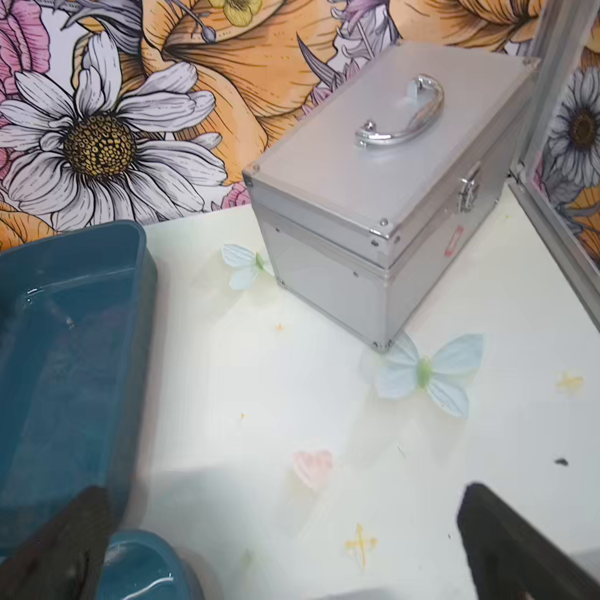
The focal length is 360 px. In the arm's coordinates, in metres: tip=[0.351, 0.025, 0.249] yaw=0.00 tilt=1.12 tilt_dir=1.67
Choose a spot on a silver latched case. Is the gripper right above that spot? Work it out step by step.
Silver latched case: at (387, 188)
Going straight down, the gripper lands at: (345, 556)
Error right in the picture ≈ 0.063 m
Error up in the picture ≈ 0.213 m
Picture right, in the arm's axes = (cos(yaw), sin(yaw)) = (cos(0.00), sin(0.00)) = (1.000, 0.000)
Picture up, in the arm's axes = (-sin(yaw), cos(yaw)) = (0.000, 1.000)
Move = error right × picture right + error up × picture up = 0.063 × (1.000, 0.000) + 0.213 × (0.000, 1.000) = (0.063, 0.213) m
New position = tip + move = (0.351, 0.025) + (0.063, 0.213) = (0.414, 0.238) m
Length of the move = √(0.063² + 0.213²) = 0.222 m
Lined up (within 0.02 m)? 0.222 ≥ 0.02, so no
